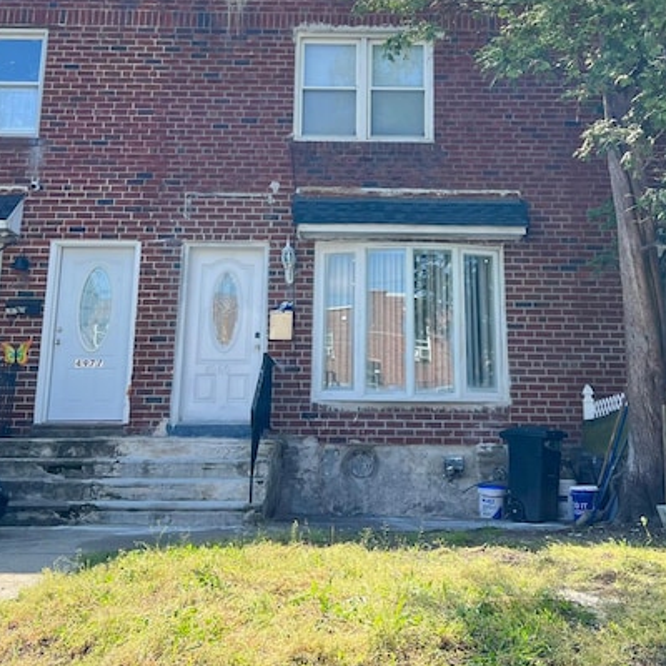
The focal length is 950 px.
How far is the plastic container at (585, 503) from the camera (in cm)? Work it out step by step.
Opposite edges: (577, 485), (577, 522)
True span ≈ 35.7 cm
Span in pixels = 522 − 485 = 37 px
Depth = focal length × true span ÷ span in pixels = 950 × 35.7 ÷ 37 = 916.6 cm
